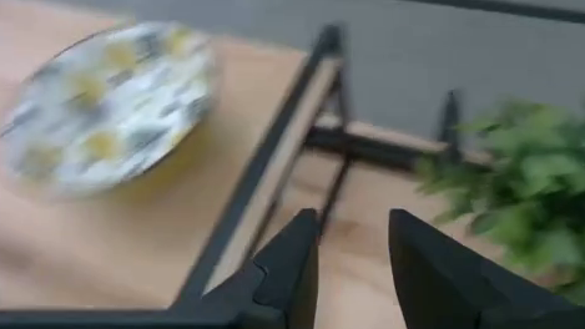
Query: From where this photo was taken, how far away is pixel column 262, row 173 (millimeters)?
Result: 219 millimeters
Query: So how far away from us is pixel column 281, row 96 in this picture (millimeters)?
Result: 282 millimeters
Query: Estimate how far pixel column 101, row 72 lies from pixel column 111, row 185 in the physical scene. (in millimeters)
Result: 89 millimeters
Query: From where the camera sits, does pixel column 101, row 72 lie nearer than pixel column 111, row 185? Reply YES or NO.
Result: NO
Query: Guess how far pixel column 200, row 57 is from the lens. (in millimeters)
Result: 256 millimeters
